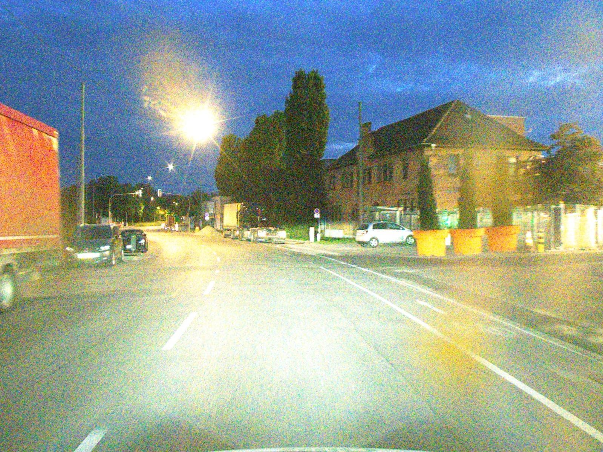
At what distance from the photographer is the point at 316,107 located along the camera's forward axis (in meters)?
66.3

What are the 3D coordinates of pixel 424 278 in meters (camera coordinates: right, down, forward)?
(3.52, 1.45, 17.50)

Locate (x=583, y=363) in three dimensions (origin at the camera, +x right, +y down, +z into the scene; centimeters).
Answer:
(323, 150, 701)

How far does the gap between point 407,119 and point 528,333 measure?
5004 cm

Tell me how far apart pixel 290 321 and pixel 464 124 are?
133 feet

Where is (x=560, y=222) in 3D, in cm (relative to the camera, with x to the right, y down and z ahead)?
(1241, -16, 2930)

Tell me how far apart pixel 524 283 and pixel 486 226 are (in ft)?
52.4

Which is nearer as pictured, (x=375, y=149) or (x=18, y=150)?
(x=18, y=150)

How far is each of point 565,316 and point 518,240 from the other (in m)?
22.7

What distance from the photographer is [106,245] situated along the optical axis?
23182 mm

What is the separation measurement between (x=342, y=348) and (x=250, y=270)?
1341 centimetres

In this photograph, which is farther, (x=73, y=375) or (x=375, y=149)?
(x=375, y=149)

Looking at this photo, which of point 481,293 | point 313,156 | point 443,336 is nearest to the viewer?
point 443,336

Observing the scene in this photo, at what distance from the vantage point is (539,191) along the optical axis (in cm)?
4232

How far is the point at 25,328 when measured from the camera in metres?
9.36

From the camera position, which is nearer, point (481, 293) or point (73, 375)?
point (73, 375)

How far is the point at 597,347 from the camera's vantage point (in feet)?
25.8

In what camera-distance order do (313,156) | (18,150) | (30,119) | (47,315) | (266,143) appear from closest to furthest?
(47,315)
(18,150)
(30,119)
(313,156)
(266,143)

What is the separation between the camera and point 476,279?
16780mm

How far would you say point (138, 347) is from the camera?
7.70 meters

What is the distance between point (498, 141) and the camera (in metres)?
46.0

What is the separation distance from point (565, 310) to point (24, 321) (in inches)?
372

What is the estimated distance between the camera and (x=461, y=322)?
994cm
